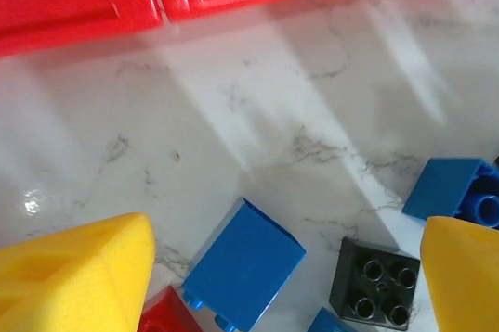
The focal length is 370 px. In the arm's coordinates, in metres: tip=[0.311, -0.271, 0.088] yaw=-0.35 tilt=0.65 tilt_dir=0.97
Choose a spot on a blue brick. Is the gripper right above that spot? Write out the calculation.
Blue brick: pixel (327, 330)
Spot straight below the gripper: (258, 202)
Offset right in the image ~ 0.030 m
Offset up in the image ~ -0.054 m
Image right, in the arm's axes = (cos(yaw), sin(yaw)) = (cos(-0.35), sin(-0.35)) = (0.939, -0.343)
Image up, in the arm's axes = (-sin(yaw), cos(yaw)) = (0.343, 0.939)
Move = offset right * image right + offset up * image up = 0.030 * (0.939, -0.343) + (-0.054) * (0.343, 0.939) = (0.010, -0.061) m
Goal = tip + move = (0.311, -0.271) + (0.010, -0.061) = (0.321, -0.332) m
Distance to move = sqrt(0.010**2 + (-0.061)**2) = 0.062 m
Lined up (within 0.02 m)? 0.062 >= 0.02, so no
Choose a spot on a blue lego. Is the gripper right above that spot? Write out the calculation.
Blue lego: pixel (467, 189)
Spot straight below the gripper: (258, 202)
Offset right in the image ~ 0.080 m
Offset up in the image ~ 0.008 m
Image right, in the arm's axes = (cos(yaw), sin(yaw)) = (cos(-0.35), sin(-0.35)) = (0.939, -0.343)
Image up, in the arm's axes = (-sin(yaw), cos(yaw)) = (0.343, 0.939)
Move = offset right * image right + offset up * image up = 0.080 * (0.939, -0.343) + 0.008 * (0.343, 0.939) = (0.078, -0.020) m
Goal = tip + move = (0.311, -0.271) + (0.078, -0.020) = (0.389, -0.291) m
Distance to move = sqrt(0.078**2 + (-0.020)**2) = 0.081 m
Lined up (within 0.02 m)? 0.081 >= 0.02, so no
